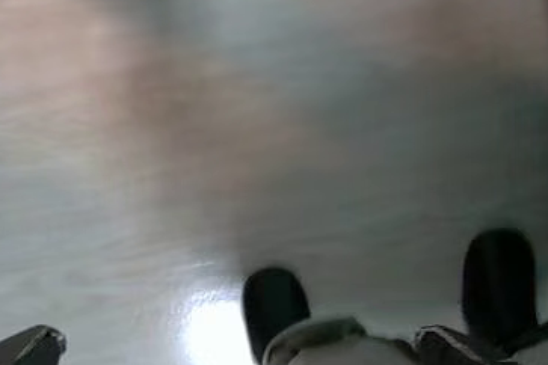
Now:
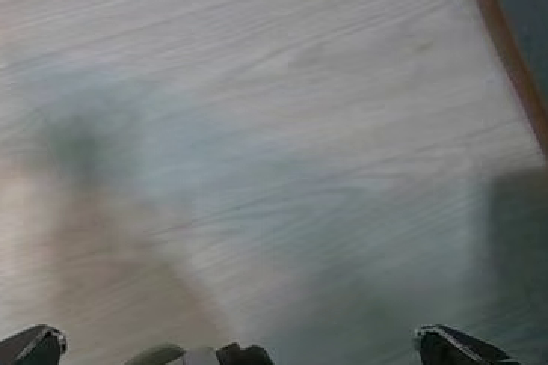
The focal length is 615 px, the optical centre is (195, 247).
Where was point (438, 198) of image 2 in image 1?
[454, 79]
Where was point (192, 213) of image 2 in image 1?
[241, 66]
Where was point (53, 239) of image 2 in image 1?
[125, 74]
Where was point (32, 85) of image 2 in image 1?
out of view
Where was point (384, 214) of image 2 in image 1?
[404, 88]
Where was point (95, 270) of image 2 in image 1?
[156, 105]
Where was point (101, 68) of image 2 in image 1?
out of view
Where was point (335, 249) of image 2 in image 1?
[357, 112]
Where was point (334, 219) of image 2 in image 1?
[360, 86]
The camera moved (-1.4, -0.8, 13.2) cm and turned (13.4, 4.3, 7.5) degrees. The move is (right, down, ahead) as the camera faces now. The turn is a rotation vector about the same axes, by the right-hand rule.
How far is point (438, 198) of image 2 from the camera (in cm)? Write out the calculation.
Same point in image 1: (454, 79)
Lens distortion: small
Without the rotation = (454, 79) rotated by (-13.4, -4.3, -7.5) degrees = (379, 202)
Shift in x = 379 − 438 = -59 px
Pixels from centre = 379 − 195 = 184 px
Depth = (focal length × move right − pixels from centre × move ahead) / shift = (615 × (-1.4) − 184 × 13.2) / (-59) = (-861 − 2428.8) / (-59) = -3289.8 / (-59) = 55.8 cm
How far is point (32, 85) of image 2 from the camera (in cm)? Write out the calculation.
Same point in image 1: out of view, so can't triangulate
Estimated depth ≈ 54.2 cm
